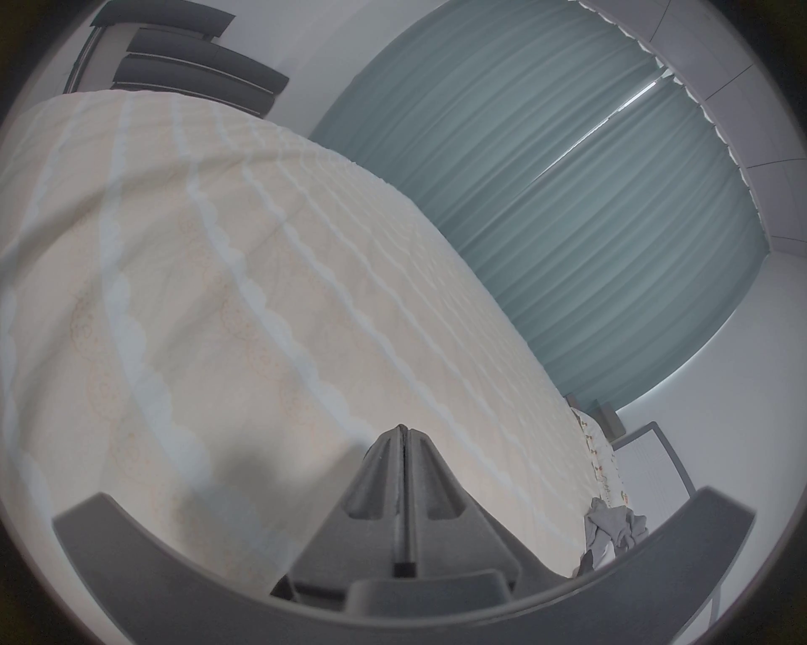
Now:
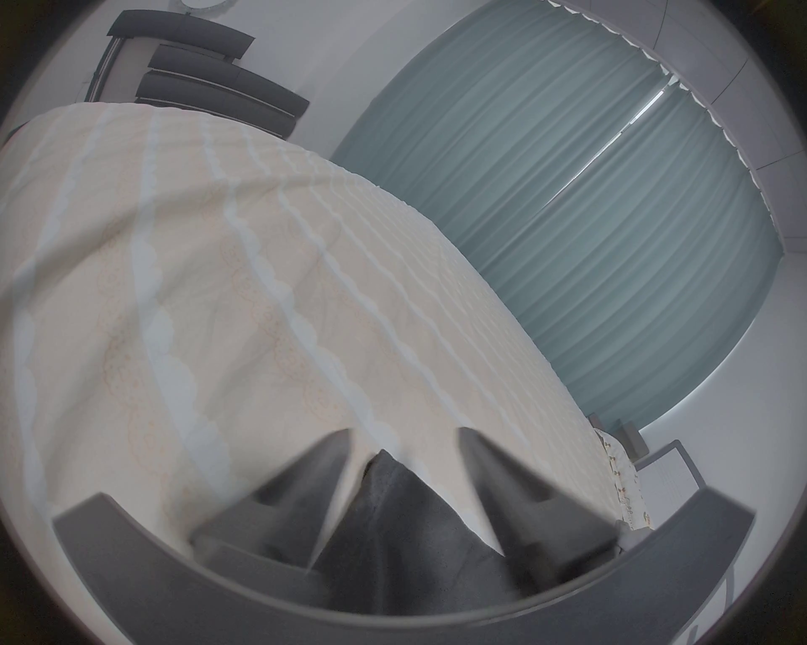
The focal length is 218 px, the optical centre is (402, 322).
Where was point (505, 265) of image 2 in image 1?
[486, 245]
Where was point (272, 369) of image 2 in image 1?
[218, 328]
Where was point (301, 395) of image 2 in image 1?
[244, 352]
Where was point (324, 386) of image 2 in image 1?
[268, 345]
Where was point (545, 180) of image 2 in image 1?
[529, 161]
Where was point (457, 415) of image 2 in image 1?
[413, 382]
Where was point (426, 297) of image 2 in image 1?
[392, 269]
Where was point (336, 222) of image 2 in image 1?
[301, 195]
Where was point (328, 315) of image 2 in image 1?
[280, 281]
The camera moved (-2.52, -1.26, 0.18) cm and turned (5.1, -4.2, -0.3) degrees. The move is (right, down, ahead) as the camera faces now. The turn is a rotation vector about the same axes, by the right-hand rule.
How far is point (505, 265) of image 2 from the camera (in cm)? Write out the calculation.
In image 1: (486, 245)
Lens distortion: small
With the camera's turn undone = (486, 245) rotated by (-5.1, 4.2, 0.3) degrees = (503, 265)
Shift in x = 503 - 505 = -2 px, too small to triangulate
Depth by eye ≈ 124.2 cm
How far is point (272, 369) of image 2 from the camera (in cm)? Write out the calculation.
In image 1: (218, 328)
Lens distortion: too large to triangulate
Depth by eye ≈ 9.9 cm
